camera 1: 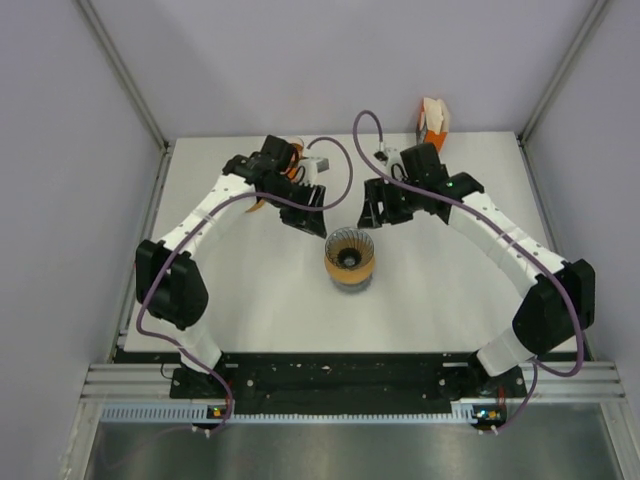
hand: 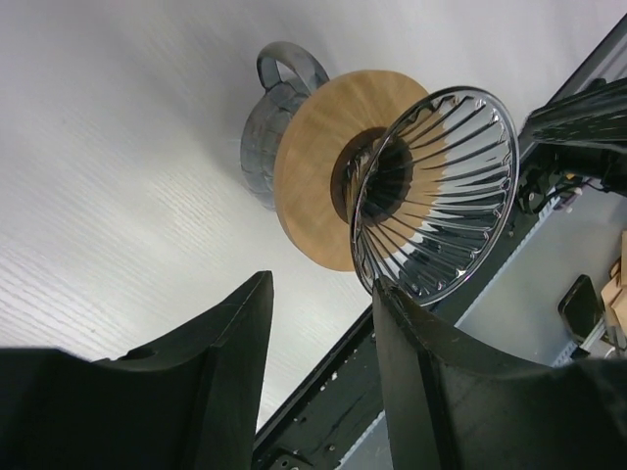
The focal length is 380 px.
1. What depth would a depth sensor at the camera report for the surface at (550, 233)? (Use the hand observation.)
about 567 mm
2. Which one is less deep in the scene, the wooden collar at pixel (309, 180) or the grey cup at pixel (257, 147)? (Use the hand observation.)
the wooden collar
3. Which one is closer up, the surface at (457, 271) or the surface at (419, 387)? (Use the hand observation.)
the surface at (419, 387)
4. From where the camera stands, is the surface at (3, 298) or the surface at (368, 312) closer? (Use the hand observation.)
the surface at (3, 298)
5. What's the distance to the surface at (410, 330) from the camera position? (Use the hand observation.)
about 90 mm
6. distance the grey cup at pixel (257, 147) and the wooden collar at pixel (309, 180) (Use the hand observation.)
about 103 mm
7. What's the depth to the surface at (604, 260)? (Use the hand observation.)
about 696 mm
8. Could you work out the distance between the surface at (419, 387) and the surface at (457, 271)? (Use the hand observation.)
about 159 mm
